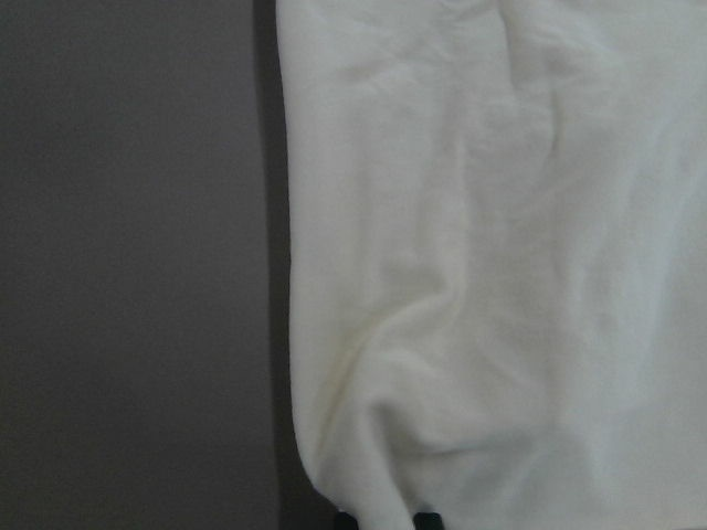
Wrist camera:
measured distance the surface at 210,85 to the surface at 554,279: 12.9 centimetres
the surface at 122,277 distance from lens: 15.0 centimetres
the surface at 554,279 range from camera: 17.3 centimetres
